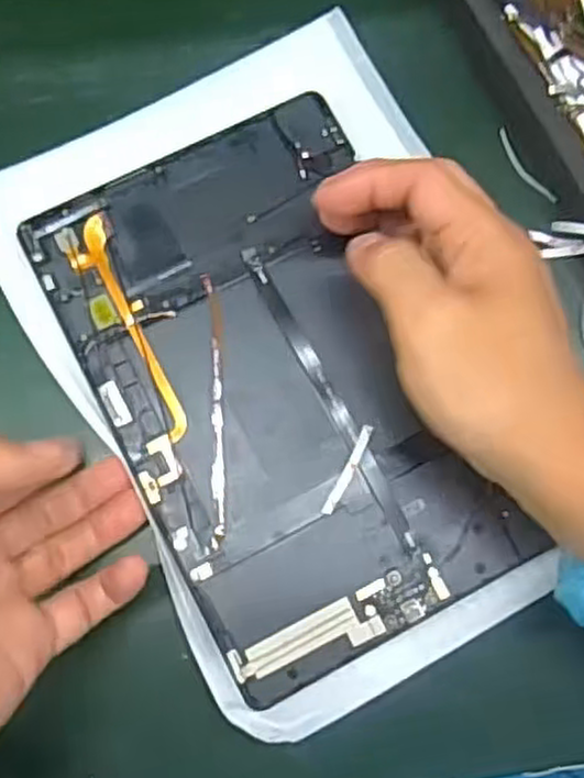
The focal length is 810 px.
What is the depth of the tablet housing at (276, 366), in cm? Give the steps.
Edge pixels: (153, 160), (392, 640)
Physical size: about 23.7 cm
Size in pixels = sqrt((392 - 153)^2 + (640 - 160)^2) = 536 px
Distance from the camera = focal length * physical size / size in pixels = 810 * 23.7 / 536 = 35.8 cm
